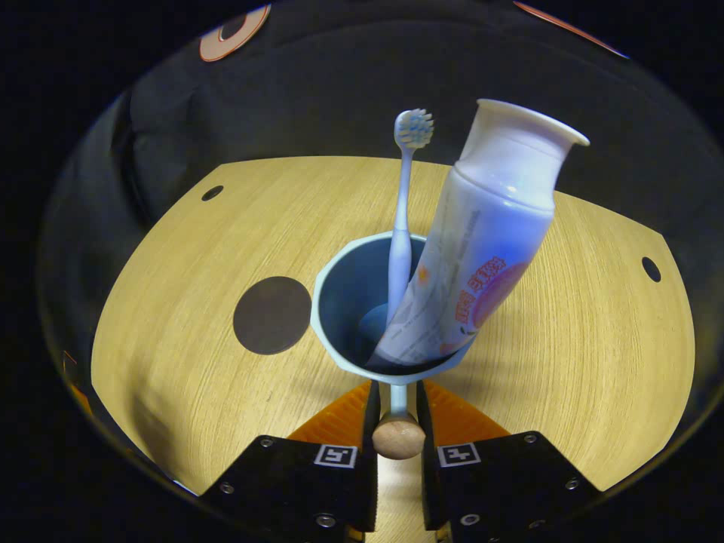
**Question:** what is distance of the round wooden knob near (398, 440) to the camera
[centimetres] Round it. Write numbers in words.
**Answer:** seven centimetres

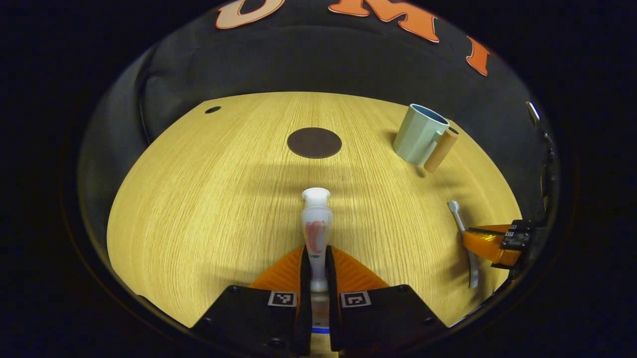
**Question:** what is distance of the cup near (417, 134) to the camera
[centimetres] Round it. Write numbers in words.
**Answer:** twenty-three centimetres

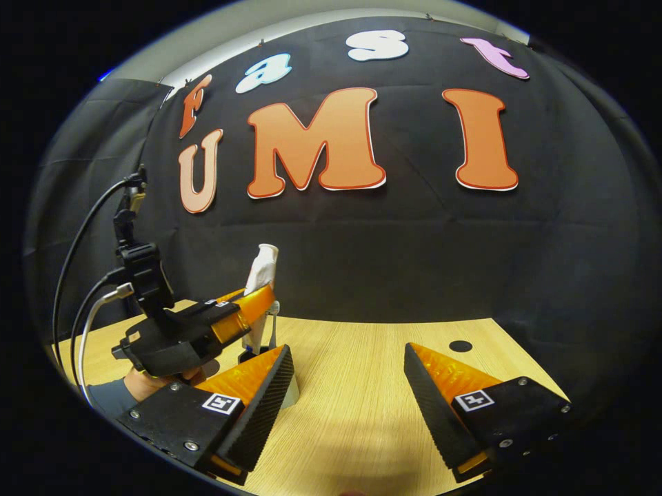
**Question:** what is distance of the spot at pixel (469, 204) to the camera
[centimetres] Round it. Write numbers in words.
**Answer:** thirty-nine centimetres

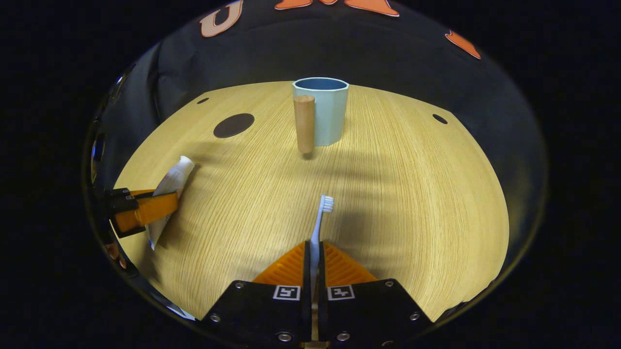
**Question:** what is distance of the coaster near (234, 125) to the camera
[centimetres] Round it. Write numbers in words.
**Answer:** twenty-eight centimetres

